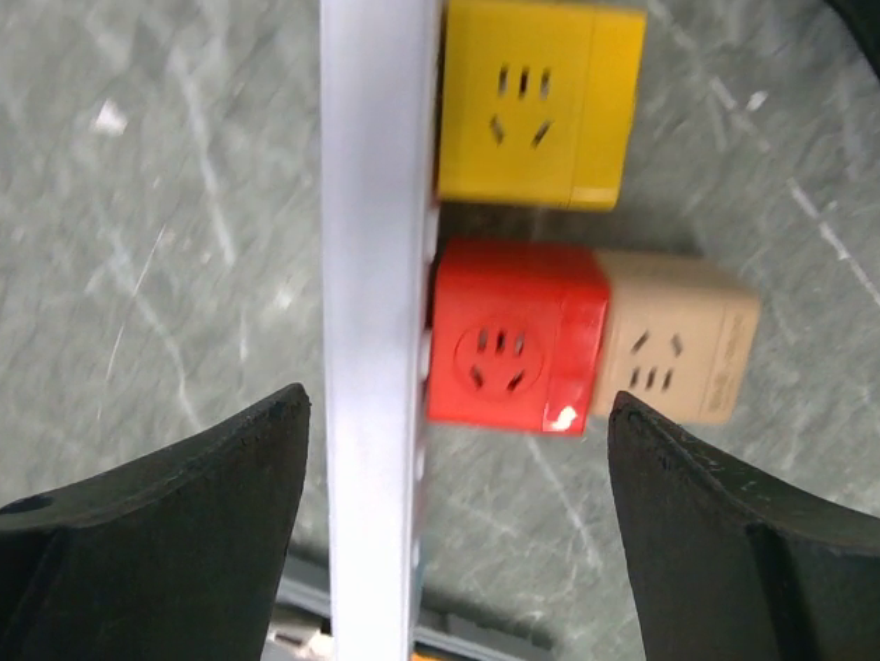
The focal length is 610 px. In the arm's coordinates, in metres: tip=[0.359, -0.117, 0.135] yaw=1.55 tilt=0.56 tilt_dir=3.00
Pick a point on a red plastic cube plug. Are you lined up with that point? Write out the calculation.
Red plastic cube plug: pixel (521, 297)
Where the gripper would land: (453, 323)
Offset right in the picture ≈ 0.023 m
Offset up in the picture ≈ 0.009 m
Picture right, in the arm's axes = (cos(yaw), sin(yaw)) = (cos(1.55), sin(1.55)) = (0.021, 1.000)
Picture up, in the arm's axes = (-sin(yaw), cos(yaw)) = (-1.000, 0.021)
Move = offset right · picture right + offset up · picture up = 0.023 · (0.021, 1.000) + 0.009 · (-1.000, 0.021) = (-0.009, 0.023) m
Target = tip + move = (0.359, -0.117) + (-0.009, 0.023) = (0.350, -0.094) m
Length of the move = √((-0.009)² + 0.023²) = 0.025 m
Lined up (within 0.02 m)? 0.025 ≥ 0.02, so no
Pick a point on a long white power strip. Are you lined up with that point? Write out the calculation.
Long white power strip: pixel (379, 24)
Where the gripper would land: (453, 323)
Offset right in the picture ≈ -0.019 m
Offset up in the picture ≈ 0.089 m
Picture right, in the arm's axes = (cos(yaw), sin(yaw)) = (cos(1.55), sin(1.55)) = (0.021, 1.000)
Picture up, in the arm's axes = (-sin(yaw), cos(yaw)) = (-1.000, 0.021)
Move = offset right · picture right + offset up · picture up = -0.019 · (0.021, 1.000) + 0.089 · (-1.000, 0.021) = (-0.089, -0.017) m
Target = tip + move = (0.359, -0.117) + (-0.089, -0.017) = (0.270, -0.134) m
Length of the move = √((-0.089)² + (-0.017)²) = 0.091 m
Lined up (within 0.02 m)? 0.091 ≥ 0.02, so no
